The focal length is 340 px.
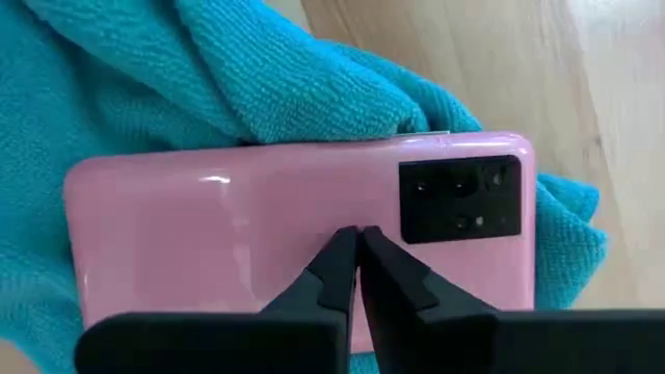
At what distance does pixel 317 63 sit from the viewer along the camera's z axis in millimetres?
93

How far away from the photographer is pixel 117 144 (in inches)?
4.04

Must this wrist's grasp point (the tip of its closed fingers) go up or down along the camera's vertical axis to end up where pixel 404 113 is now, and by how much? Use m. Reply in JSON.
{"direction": "up", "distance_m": 0.040}

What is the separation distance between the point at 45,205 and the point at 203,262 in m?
0.052

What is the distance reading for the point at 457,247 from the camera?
105 mm

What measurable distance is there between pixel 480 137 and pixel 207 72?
8.1cm

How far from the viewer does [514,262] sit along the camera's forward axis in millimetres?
107

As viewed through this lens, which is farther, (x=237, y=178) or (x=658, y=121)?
(x=658, y=121)

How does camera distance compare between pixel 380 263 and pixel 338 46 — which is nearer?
pixel 380 263

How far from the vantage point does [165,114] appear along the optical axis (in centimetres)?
10.0

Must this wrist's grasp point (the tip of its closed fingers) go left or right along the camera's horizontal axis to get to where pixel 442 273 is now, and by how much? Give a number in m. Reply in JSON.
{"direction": "right", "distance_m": 0.024}

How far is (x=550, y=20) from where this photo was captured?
0.384 ft

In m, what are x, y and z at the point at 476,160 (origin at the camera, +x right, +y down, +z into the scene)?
(0.043, -0.008, 0.101)

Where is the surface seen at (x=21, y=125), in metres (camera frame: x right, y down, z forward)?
(-0.090, -0.018, 0.097)

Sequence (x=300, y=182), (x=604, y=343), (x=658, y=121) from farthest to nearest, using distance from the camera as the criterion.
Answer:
(x=658, y=121) → (x=300, y=182) → (x=604, y=343)

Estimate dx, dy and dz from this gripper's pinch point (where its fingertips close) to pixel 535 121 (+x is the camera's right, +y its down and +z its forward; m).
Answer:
(0.064, -0.043, 0.014)

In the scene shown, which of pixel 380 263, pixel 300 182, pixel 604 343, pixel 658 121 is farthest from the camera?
pixel 658 121

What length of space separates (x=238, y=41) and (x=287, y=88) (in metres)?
0.018

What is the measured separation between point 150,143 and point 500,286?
0.392 ft

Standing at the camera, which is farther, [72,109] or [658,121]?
[658,121]

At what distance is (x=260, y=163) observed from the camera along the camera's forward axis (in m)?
0.097

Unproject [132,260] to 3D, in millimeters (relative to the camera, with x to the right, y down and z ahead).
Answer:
(-59, 21, 99)

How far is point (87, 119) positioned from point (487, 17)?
13.3 centimetres

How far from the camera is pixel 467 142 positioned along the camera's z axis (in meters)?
0.100

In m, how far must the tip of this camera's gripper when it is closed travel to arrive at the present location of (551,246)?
0.064

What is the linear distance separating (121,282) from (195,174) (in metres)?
0.041

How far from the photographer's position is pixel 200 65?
0.091 m
